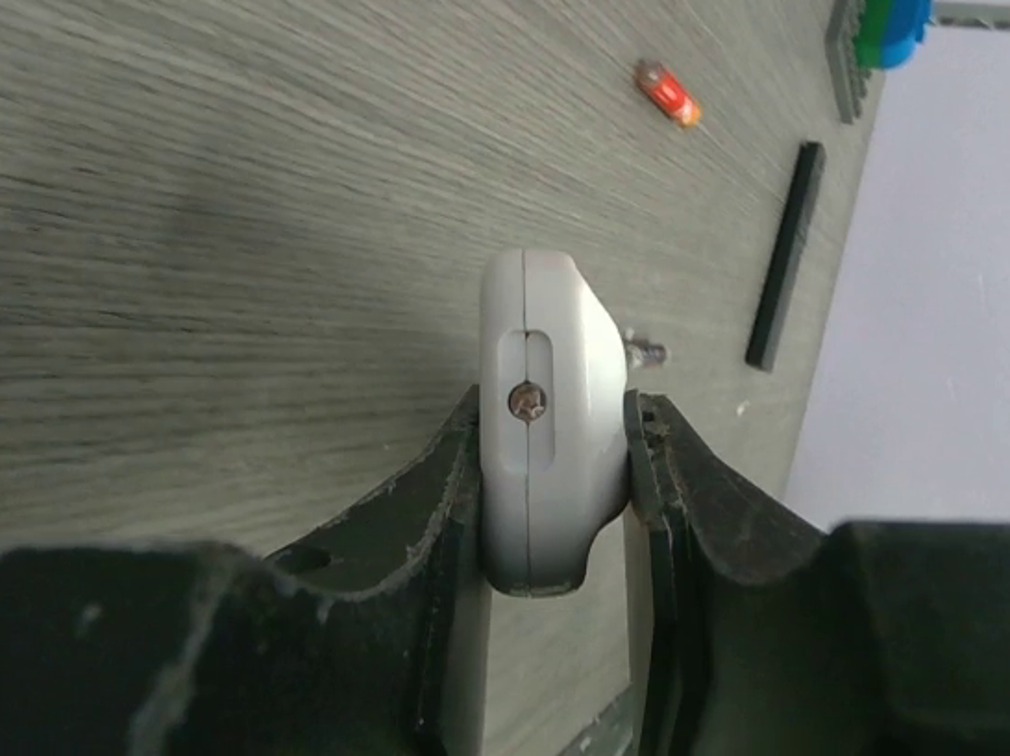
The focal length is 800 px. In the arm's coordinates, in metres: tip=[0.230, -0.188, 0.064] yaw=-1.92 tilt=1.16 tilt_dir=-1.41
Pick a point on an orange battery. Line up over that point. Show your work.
Orange battery: pixel (655, 80)
Spot straight below the gripper: (345, 354)
Offset right in the image ≈ 0.144 m
Offset up in the image ≈ 0.043 m
Image right, in the arm's axes = (cos(yaw), sin(yaw)) = (cos(-1.92), sin(-1.92)) = (-0.342, -0.940)
Image up, in the arm's axes = (-sin(yaw), cos(yaw)) = (0.940, -0.342)
Move = offset right · image right + offset up · image up = 0.144 · (-0.342, -0.940) + 0.043 · (0.940, -0.342) = (-0.009, -0.150) m
New position = tip + move = (0.230, -0.188) + (-0.009, -0.150) = (0.221, -0.338) m
Length of the move = √((-0.009)² + (-0.150)²) = 0.150 m
Already lined up (within 0.02 m)? 0.150 ≥ 0.02, so no
